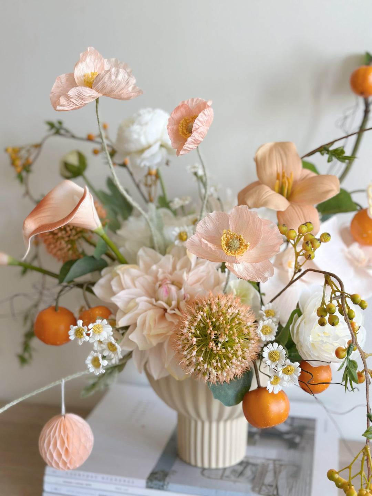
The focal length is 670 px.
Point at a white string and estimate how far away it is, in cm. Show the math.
Pixel: (63, 398)
Edges: (62, 379), (63, 415)
Size in the image = √((63 - 62)² + (415 - 379)²) = 36 px
Actual size ≈ 3.6 cm
Depth = focal length × actual size / size in the image = 670 × 3.6 / 36 = 67.0 cm
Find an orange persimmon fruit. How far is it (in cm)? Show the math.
Pixel: (265, 407)
Edges: (242, 406), (288, 409)
Size in the image = √((288 - 242)² + (409 - 406)²) = 46 px
Actual size ≈ 4.2 cm
Depth = focal length × actual size / size in the image = 670 × 4.2 / 46 = 61.2 cm
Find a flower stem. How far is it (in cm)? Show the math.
Pixel: (119, 186)
Edges: (95, 100), (156, 250)
Size in the image = √((156 - 95)² + (250 - 100)²) = 162 px
Actual size ≈ 15.4 cm
Depth = focal length × actual size / size in the image = 670 × 15.4 / 162 = 63.7 cm
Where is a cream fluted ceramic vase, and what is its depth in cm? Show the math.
Pixel: (203, 423)
Edges: (147, 373), (237, 463)
Size in the image = √((237 - 147)² + (463 - 373)²) = 127 px
Actual size ≈ 13.9 cm
Depth = focal length × actual size / size in the image = 670 × 13.9 / 127 = 73.3 cm
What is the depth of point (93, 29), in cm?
83.9
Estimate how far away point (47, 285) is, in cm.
92.5
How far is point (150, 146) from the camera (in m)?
0.72
